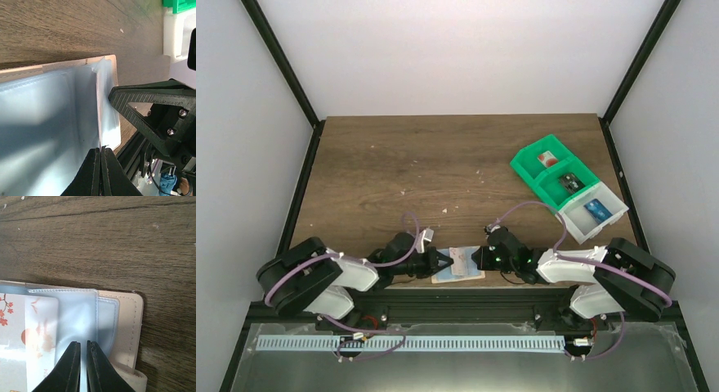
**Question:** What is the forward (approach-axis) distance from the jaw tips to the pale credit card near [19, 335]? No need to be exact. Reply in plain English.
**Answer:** Roughly 16mm.

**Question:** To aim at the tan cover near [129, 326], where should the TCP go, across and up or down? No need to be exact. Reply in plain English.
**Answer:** Needs 25mm right and 18mm up to point at the tan cover near [129, 326].

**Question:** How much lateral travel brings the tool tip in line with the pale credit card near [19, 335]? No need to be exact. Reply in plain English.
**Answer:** Best guess: 45mm left.

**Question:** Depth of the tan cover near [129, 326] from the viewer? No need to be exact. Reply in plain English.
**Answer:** The tan cover near [129, 326] sits about 88mm away.

